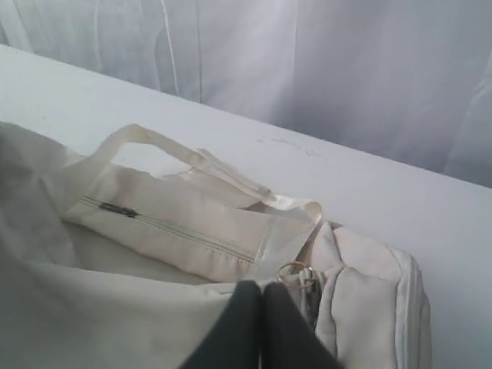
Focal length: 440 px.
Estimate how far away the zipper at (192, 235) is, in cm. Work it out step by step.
True span ≈ 18.6 cm
Edges: (83, 197), (254, 257)
Apparent span = √((254 − 83)² + (257 − 197)²) = 181 px
Depth = focal length × true span / apparent span = 440 × 18.6 / 181 = 45.2 cm
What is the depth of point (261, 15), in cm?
57.4
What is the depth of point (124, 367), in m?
0.348
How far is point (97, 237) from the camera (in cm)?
45.3
